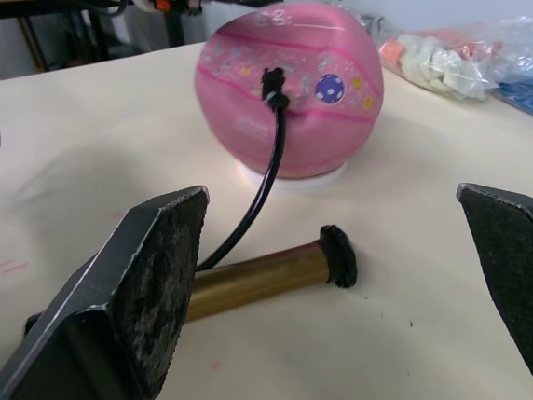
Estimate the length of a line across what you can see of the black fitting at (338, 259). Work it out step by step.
Real size ≈ 4.3 cm
Edges: (331, 225), (345, 287)
Apparent size = sqrt((345 - 331)^2 + (287 - 225)^2) = 64 px
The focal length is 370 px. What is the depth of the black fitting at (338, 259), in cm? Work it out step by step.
Distance = focal length * real size / apparent size = 370 * 4.3 / 64 = 24.9 cm
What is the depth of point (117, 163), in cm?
40.0
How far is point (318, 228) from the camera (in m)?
0.309
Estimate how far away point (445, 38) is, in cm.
61.4
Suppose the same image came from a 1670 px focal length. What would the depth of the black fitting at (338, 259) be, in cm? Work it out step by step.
Distance = focal length * real size / apparent size = 1670 * 4.3 / 64 = 112.2 cm
